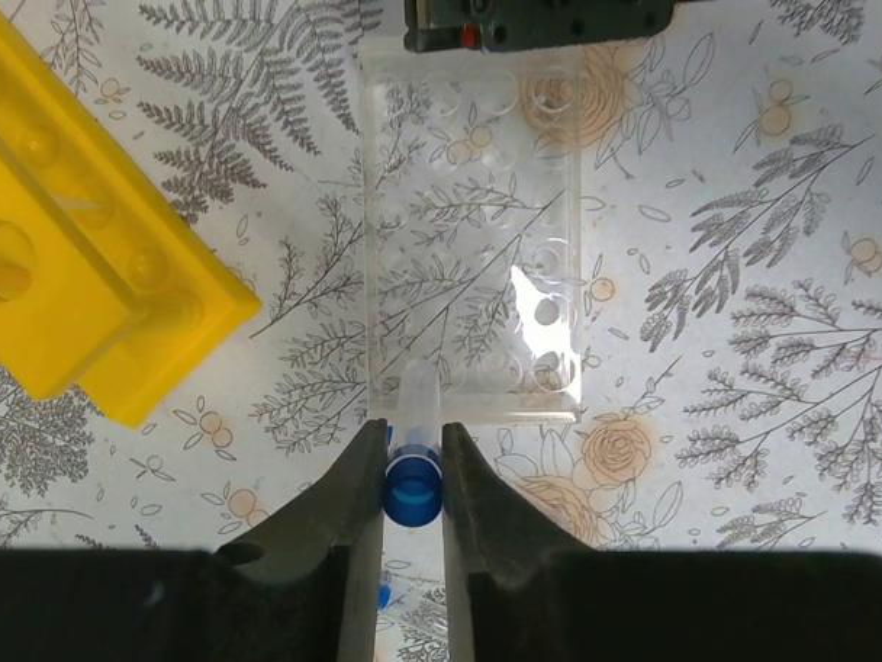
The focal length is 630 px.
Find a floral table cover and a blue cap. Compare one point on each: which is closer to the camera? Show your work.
Floral table cover: pixel (808, 293), depth ≈ 23.9 cm
Blue cap: pixel (411, 482), depth ≈ 13.1 cm
Compare the depths: 13.1 < 23.9
Answer: blue cap
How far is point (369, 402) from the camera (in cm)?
25.7
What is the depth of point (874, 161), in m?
0.232
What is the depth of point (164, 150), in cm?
25.2
